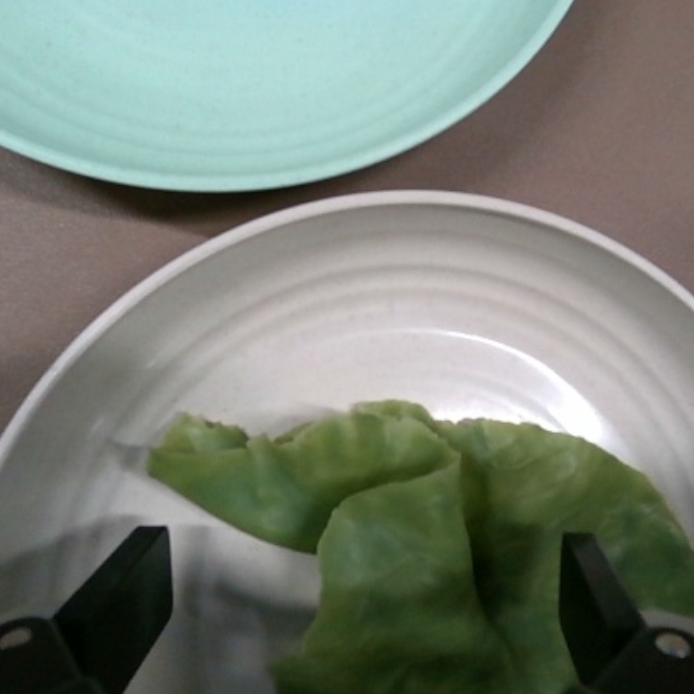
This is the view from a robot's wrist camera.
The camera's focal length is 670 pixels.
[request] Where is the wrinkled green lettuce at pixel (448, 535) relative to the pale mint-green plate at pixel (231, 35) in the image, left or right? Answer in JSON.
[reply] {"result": "right"}
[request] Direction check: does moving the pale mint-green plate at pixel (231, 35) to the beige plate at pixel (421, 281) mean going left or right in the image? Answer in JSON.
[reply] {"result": "right"}
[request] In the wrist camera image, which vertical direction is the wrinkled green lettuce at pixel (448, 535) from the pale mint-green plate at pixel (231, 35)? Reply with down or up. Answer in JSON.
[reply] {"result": "down"}
